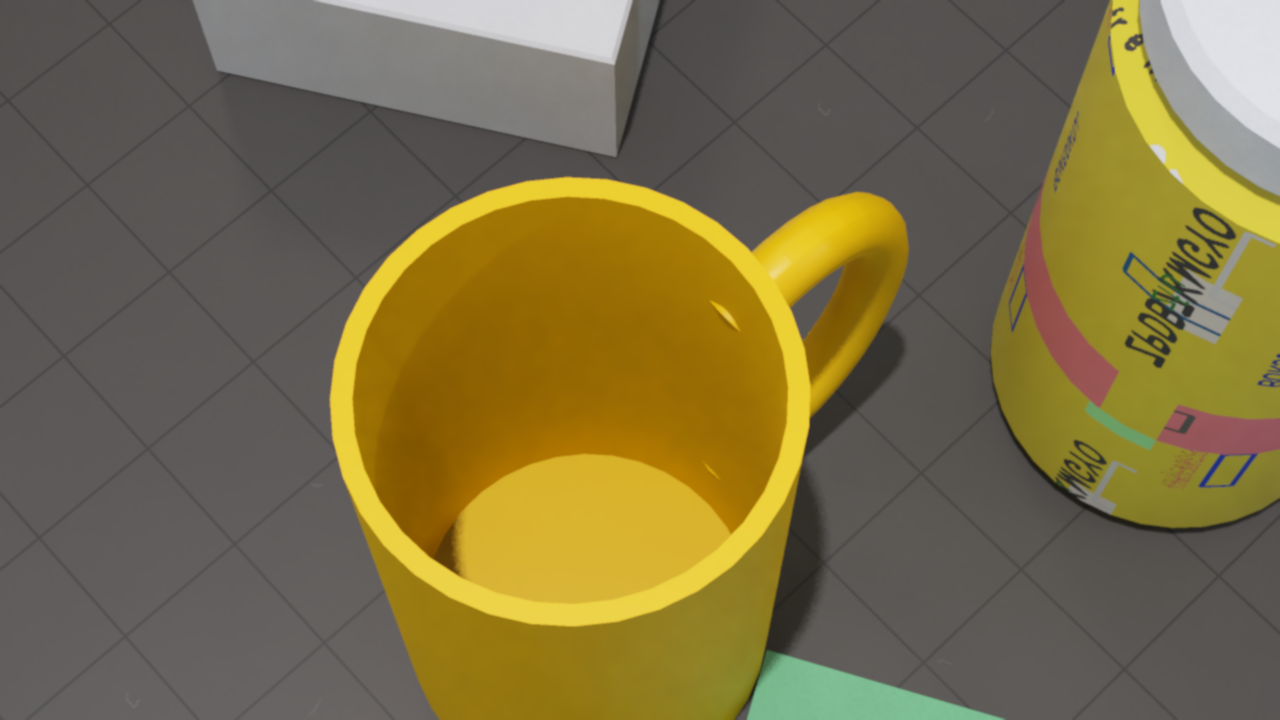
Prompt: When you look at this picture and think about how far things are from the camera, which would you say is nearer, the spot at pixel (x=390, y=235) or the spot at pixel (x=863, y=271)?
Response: The spot at pixel (x=863, y=271)

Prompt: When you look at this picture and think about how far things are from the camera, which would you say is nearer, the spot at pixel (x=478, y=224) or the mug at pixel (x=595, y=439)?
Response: The spot at pixel (x=478, y=224)

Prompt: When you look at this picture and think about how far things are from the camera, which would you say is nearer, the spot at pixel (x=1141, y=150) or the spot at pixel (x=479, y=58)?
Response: The spot at pixel (x=1141, y=150)

